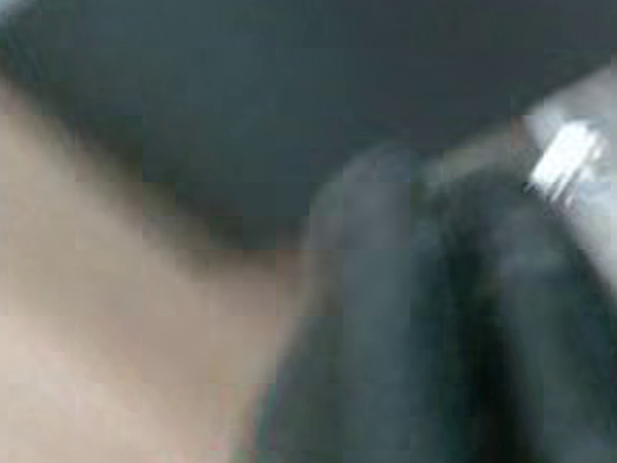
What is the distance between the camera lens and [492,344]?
0.064m

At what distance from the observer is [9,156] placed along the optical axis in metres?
0.680

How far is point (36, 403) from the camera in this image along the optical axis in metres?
0.766

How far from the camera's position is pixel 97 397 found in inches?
30.00
